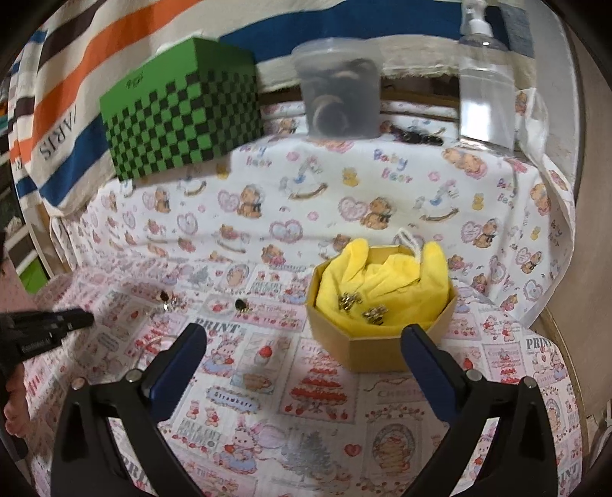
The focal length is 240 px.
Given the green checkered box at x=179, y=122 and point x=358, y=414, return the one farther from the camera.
The green checkered box at x=179, y=122.
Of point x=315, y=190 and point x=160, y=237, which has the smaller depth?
Point x=315, y=190.
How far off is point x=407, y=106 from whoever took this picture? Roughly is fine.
0.24 m.
